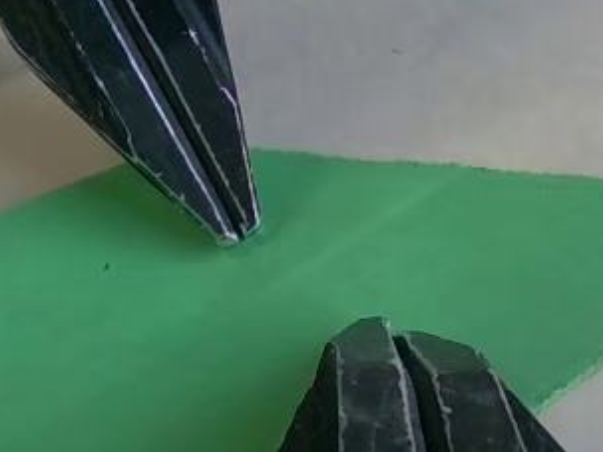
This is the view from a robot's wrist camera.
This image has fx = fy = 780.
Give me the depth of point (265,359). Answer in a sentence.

The z-distance from the camera to point (265,359) is 10.6 centimeters.

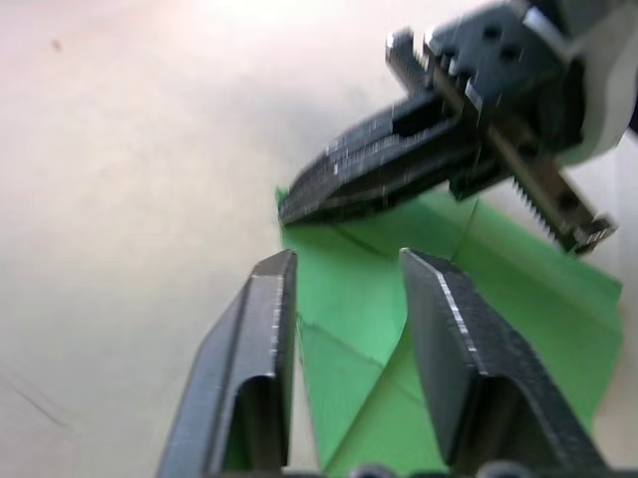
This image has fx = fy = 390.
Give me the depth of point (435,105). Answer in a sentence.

The z-distance from the camera to point (435,105) is 13.4 centimeters.

